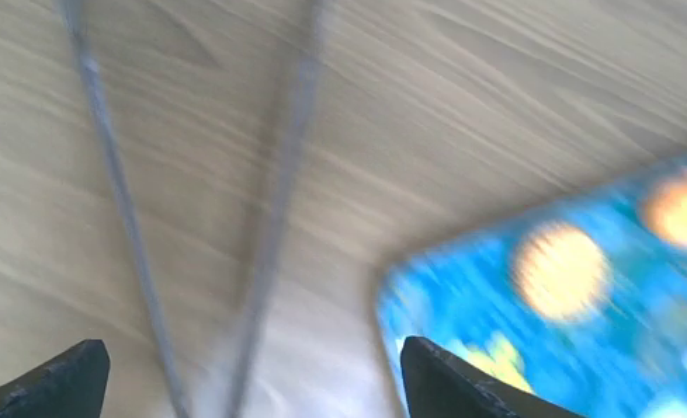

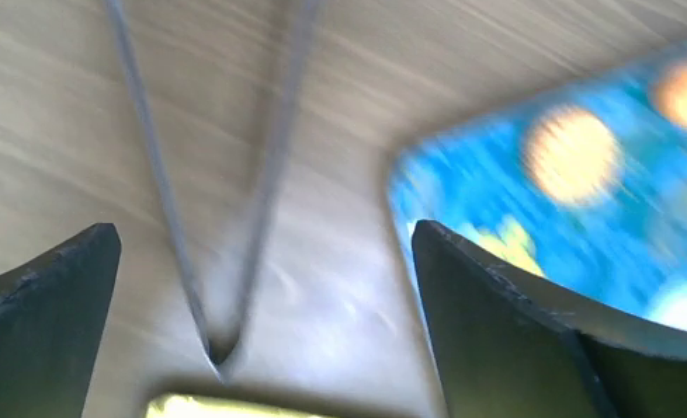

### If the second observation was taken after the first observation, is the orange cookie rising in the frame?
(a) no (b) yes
b

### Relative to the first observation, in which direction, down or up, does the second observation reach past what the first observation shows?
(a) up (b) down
b

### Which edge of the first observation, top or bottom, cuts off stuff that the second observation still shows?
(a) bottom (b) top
a

